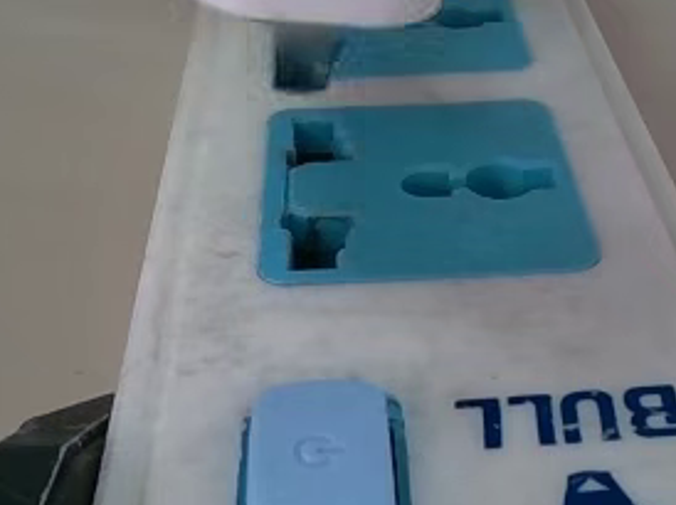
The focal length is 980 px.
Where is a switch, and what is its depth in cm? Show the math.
Pixel: (317, 486)
Edges: (238, 490), (398, 490)
Apparent size = 398 - 238 = 160 px
Physical size ≈ 1.1 cm
Distance from the camera = focal length × physical size / apparent size = 980 × 1.1 / 160 = 6.7 cm
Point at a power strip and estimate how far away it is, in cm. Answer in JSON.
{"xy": [428, 410], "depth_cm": 7.7}
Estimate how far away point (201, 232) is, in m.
0.096
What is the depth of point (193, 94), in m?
0.117
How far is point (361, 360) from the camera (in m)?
0.081
